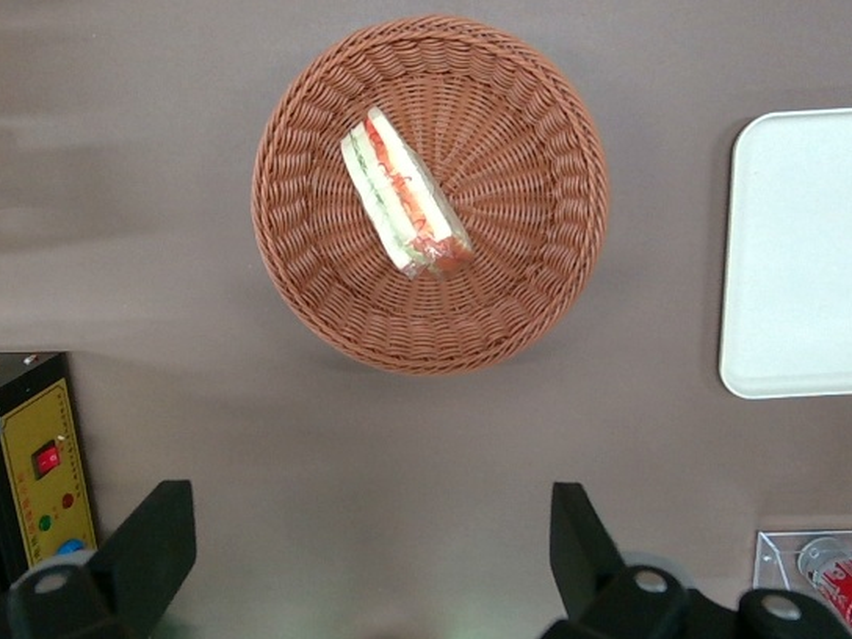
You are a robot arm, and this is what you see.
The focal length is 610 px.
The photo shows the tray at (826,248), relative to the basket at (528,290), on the right.
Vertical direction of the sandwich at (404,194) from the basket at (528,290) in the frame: up
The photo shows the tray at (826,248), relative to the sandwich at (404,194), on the right.
